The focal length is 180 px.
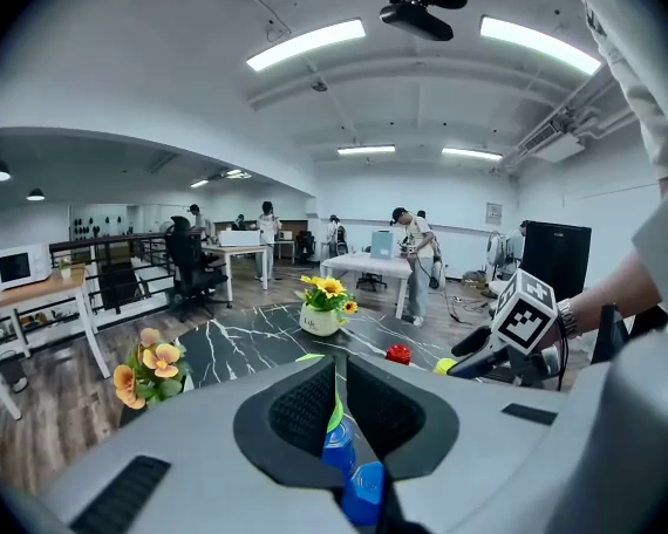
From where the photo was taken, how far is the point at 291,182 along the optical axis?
4.244 m

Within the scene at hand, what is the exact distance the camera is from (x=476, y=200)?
392.0 centimetres

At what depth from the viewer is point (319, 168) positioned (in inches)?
206.71

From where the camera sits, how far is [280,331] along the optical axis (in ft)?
1.689

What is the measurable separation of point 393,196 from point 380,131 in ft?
5.789

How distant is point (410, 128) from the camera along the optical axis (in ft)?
10.487

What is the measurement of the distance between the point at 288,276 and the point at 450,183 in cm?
495.5

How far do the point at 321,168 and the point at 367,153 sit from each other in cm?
157.1

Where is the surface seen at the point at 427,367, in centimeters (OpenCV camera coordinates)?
(23.4, 25.3, 37.9)

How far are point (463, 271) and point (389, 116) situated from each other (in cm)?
431.8

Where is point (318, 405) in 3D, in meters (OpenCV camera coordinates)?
(-0.009, 0.073, 0.078)

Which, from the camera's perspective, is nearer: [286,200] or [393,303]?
[393,303]

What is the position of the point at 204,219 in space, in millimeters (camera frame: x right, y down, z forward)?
(-3257, -1204, 3834)

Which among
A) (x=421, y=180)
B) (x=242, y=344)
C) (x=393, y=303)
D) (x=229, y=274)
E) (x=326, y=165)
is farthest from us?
(x=326, y=165)

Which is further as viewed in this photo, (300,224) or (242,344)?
(300,224)

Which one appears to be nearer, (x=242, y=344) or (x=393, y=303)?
(x=242, y=344)

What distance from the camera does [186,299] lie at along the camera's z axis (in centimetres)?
195.0

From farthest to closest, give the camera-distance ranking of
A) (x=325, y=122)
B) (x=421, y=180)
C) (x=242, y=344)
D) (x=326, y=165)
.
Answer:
(x=326, y=165), (x=421, y=180), (x=325, y=122), (x=242, y=344)

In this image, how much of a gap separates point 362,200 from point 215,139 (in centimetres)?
392.7

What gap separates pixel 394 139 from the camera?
140.47 inches

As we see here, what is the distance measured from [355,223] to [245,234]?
3299 millimetres

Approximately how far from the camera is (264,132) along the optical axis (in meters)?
3.120

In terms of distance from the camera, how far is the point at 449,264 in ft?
14.546
